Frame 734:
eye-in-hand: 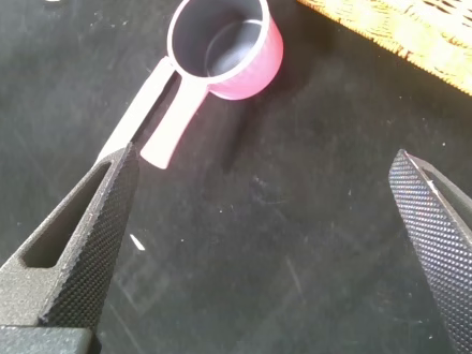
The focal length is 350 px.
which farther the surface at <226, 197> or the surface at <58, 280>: The surface at <226, 197>
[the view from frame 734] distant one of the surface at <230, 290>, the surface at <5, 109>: The surface at <5, 109>
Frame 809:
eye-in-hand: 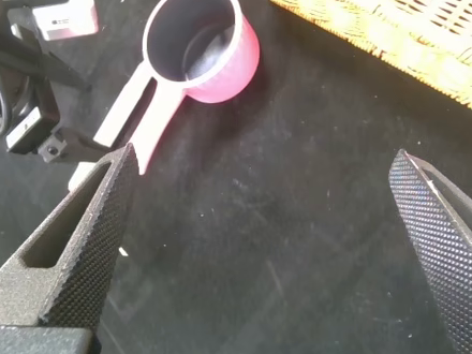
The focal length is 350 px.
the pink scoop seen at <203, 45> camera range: 328 mm
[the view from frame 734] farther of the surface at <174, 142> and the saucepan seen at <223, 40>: The saucepan seen at <223, 40>
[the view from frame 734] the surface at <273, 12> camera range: 314 mm
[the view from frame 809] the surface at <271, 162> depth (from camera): 285 mm
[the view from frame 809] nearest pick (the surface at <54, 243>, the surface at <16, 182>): The surface at <54, 243>
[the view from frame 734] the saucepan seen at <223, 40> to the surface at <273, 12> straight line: 52 mm
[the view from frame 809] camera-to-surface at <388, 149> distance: 250 mm
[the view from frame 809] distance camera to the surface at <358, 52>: 268 mm
